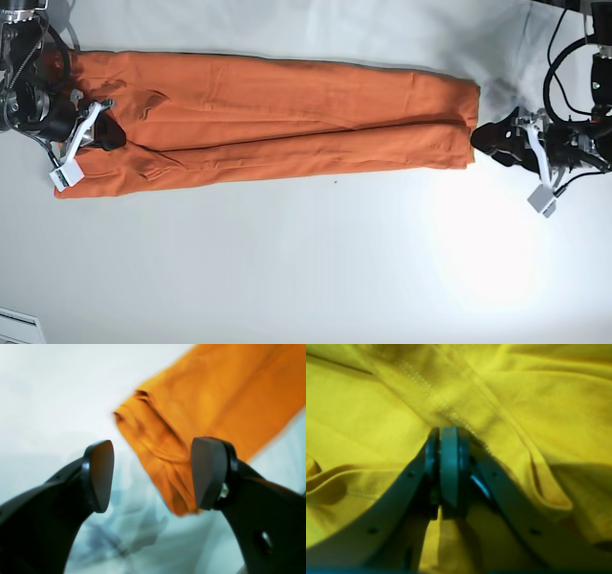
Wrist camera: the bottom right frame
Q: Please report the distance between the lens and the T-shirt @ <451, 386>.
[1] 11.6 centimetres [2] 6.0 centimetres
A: 1
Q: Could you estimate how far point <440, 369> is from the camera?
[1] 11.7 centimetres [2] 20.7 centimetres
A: 1
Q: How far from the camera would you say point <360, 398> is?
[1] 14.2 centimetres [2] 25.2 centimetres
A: 1
